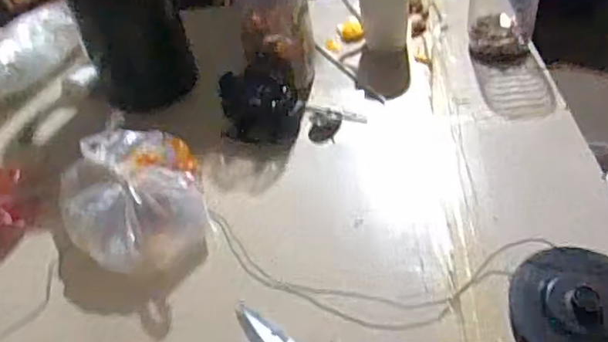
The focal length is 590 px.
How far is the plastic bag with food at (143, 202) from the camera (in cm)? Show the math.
Edges: (59, 210), (207, 211)
True span: about 17.9 cm
Span in pixels = sqrt((207 - 59)^2 + (211 - 210)^2) = 148 px
Depth = focal length * true span / span in pixels = 590 * 17.9 / 148 = 71.4 cm
